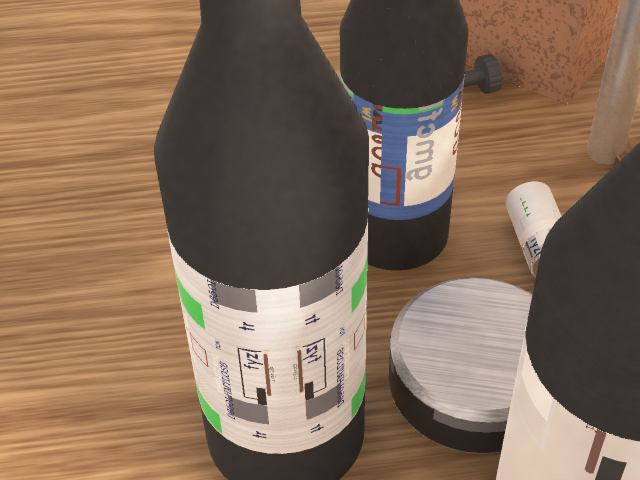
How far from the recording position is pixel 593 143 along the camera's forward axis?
2.065 feet

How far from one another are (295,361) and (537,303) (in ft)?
0.362

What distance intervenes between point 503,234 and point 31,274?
261 millimetres

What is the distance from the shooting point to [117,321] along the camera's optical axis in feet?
1.843

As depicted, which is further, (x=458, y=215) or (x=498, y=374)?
(x=458, y=215)

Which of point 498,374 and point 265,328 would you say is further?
point 498,374

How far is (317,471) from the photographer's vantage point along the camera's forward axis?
0.478m

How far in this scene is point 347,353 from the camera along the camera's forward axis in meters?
0.431

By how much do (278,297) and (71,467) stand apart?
7.10 inches

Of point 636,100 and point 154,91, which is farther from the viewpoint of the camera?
point 154,91

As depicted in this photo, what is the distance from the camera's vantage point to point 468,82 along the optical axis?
66.7 cm

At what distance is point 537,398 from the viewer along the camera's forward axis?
1.170 ft

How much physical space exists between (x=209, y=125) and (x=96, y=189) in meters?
0.301

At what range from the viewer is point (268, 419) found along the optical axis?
44.1 cm

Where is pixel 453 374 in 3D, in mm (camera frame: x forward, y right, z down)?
(492, 61, 62)

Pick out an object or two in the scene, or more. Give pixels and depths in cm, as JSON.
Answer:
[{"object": "can", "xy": [459, 361], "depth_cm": 49.7}]

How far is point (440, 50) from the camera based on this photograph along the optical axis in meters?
0.479

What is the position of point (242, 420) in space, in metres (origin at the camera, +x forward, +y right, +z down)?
(0.446, -0.032, 0.075)
